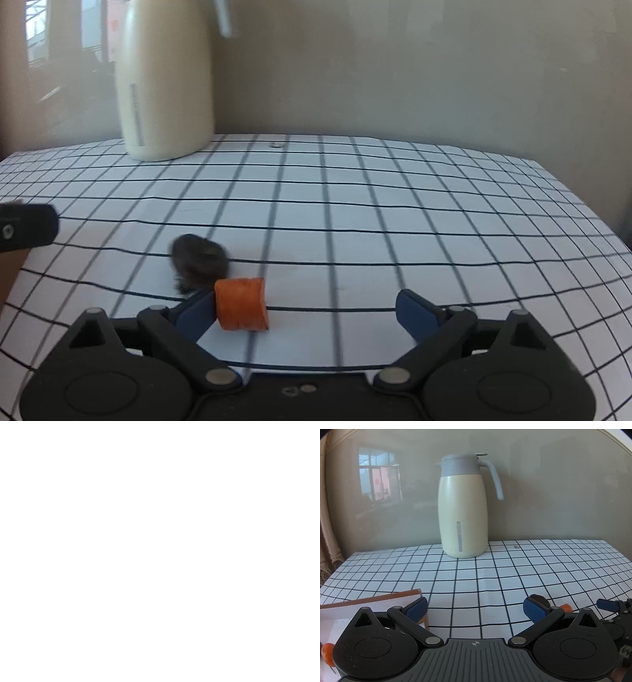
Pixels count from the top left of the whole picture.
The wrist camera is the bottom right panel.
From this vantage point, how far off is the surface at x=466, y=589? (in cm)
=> 28.9 cm
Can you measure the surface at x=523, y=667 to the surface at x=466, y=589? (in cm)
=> 24.8 cm
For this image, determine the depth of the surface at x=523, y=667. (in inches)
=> 1.7 in
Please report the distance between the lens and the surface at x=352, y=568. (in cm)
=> 36.2 cm
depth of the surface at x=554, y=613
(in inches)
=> 3.3 in
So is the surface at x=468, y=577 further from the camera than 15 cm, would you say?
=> yes
